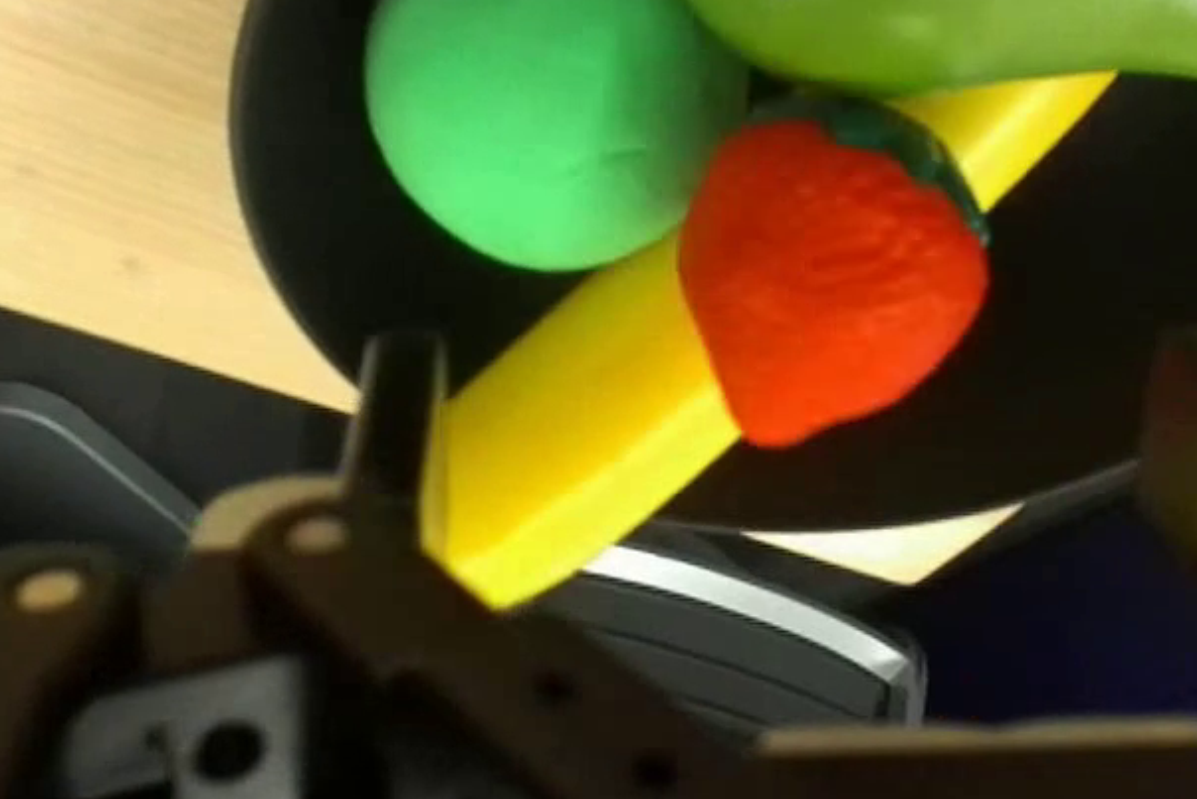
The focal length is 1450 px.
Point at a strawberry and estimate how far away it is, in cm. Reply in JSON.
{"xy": [831, 282], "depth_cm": 18.9}
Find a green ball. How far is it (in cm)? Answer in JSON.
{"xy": [553, 74], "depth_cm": 20.7}
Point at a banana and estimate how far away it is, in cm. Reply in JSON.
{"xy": [603, 411], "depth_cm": 23.3}
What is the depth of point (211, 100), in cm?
28.4
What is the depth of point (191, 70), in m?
0.278
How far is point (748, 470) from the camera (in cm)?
27.7
